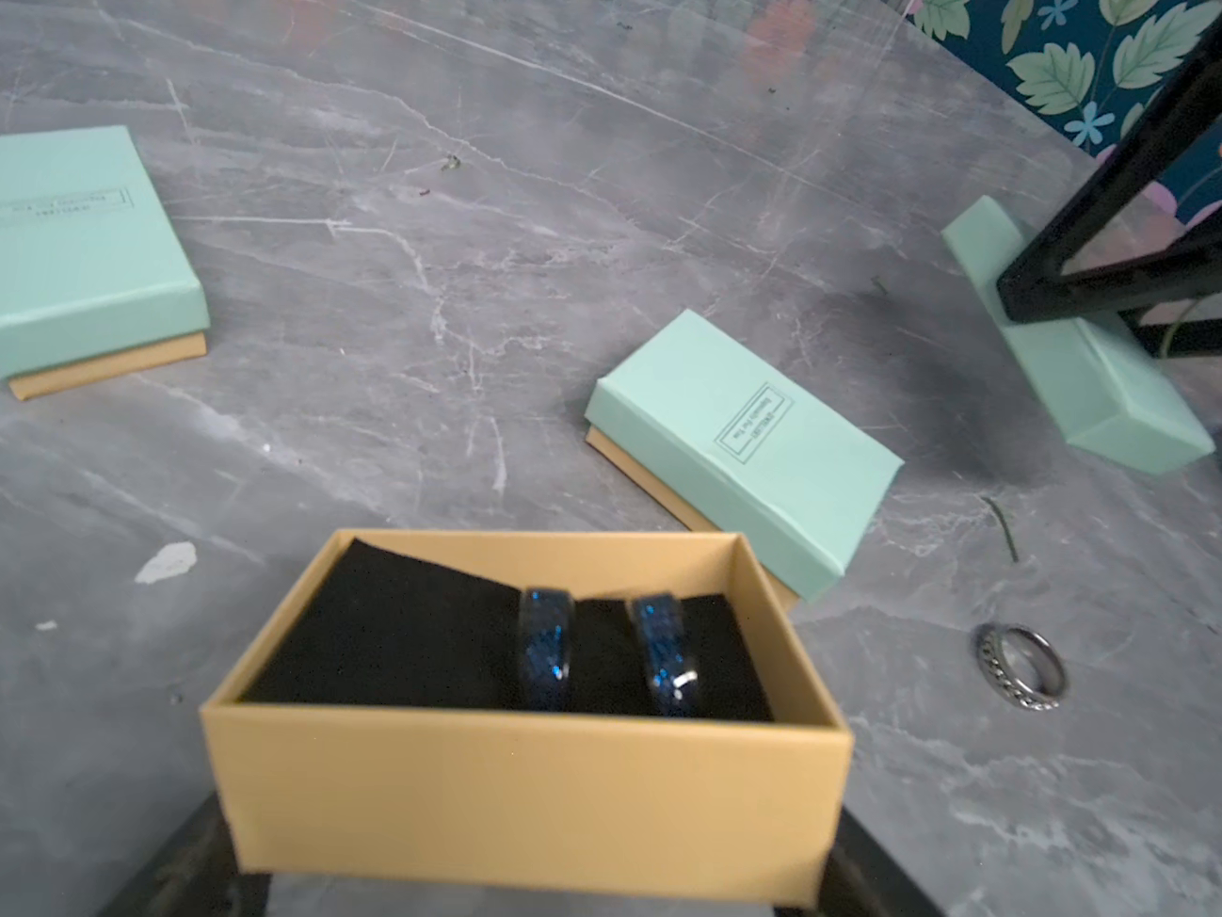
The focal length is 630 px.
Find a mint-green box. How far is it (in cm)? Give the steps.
Location: (747, 446)
Endpoints: (636, 351), (861, 537)
Apparent span = √((861 − 636)² + (537 − 351)²) = 292 px
Real span ≈ 7.8 cm
Depth = focal length × real span / apparent span = 630 × 7.8 / 292 = 16.8 cm
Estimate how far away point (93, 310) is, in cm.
16.0
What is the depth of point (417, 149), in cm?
28.5
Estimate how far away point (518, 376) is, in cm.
21.3
